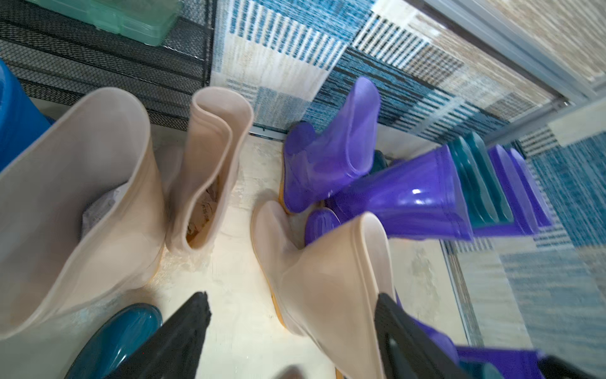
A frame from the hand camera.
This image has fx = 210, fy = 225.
(1) In a horizontally flipped copy of this photo, which side would the tall beige boot @ <79, 158> be on compared with the purple boot @ <327, 159>, right or left?
Solution: Right.
(2) If the tall beige boot @ <79, 158> and the purple boot @ <327, 159> were slid sideways until both sat on one line of sight from the camera, which would be hidden behind the other, the purple boot @ <327, 159> or the tall beige boot @ <79, 158>?
Solution: The purple boot.
(3) If a laser pointer's dot moved from the purple boot @ <327, 159> to the tall beige boot @ <79, 158> on a screen displaying this picture, would it travel left or right?
Solution: Left.
(4) Imagine walking toward the camera from a point far beyond both objects along its line of sight. Which would you reach first, the tall beige boot @ <79, 158> or the purple boot @ <327, 159>?
Solution: The purple boot.
